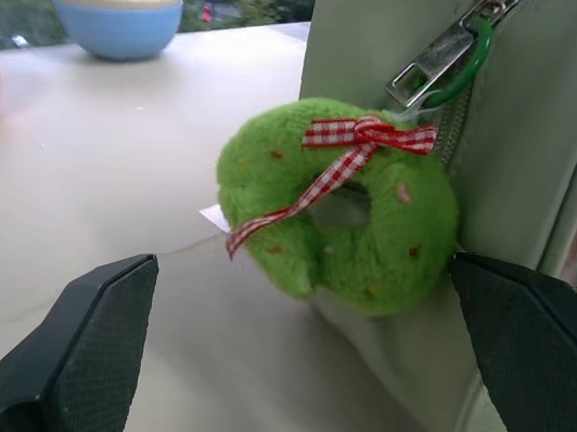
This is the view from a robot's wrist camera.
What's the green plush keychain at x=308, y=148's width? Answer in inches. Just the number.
2.7

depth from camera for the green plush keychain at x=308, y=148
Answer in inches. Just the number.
4.2

